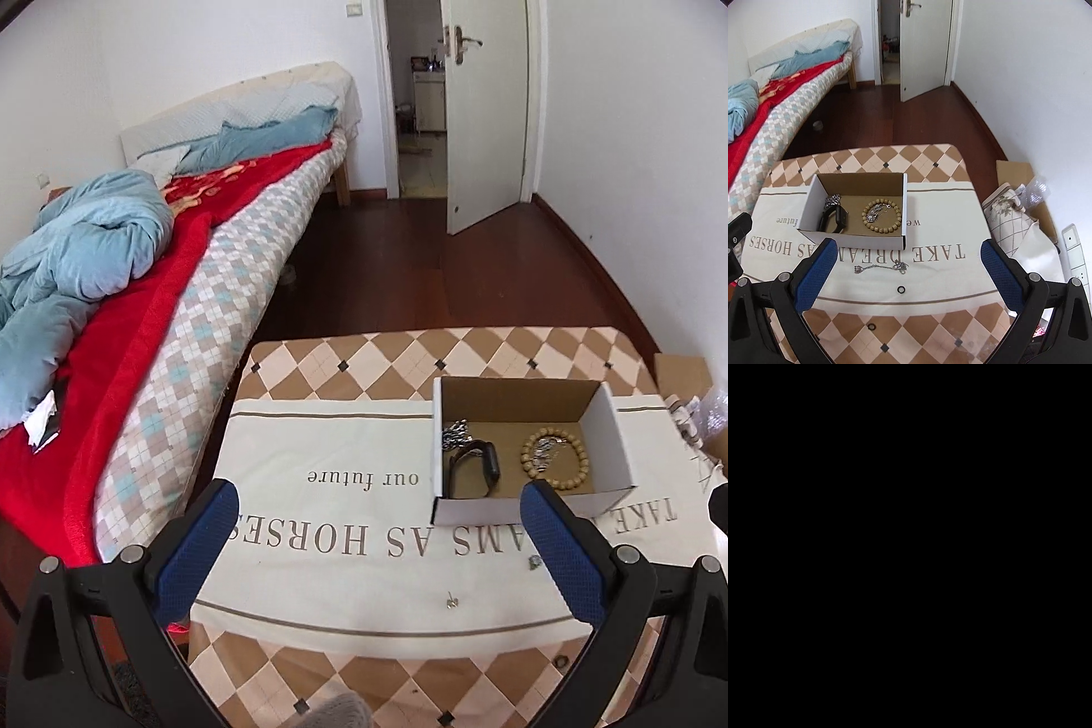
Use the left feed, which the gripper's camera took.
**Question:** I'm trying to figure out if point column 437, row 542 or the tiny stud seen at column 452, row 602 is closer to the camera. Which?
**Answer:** The tiny stud seen at column 452, row 602 is closer.

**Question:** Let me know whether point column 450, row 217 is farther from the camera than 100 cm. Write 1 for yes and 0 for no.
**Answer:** 1

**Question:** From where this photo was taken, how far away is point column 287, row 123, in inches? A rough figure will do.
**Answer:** I'd estimate 56 in.

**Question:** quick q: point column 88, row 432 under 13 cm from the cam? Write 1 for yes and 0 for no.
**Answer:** 0

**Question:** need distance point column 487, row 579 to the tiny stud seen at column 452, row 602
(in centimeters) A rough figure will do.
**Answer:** Around 4 cm, point to point.

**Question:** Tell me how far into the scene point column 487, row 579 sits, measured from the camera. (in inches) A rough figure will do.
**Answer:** 10 in from the camera.

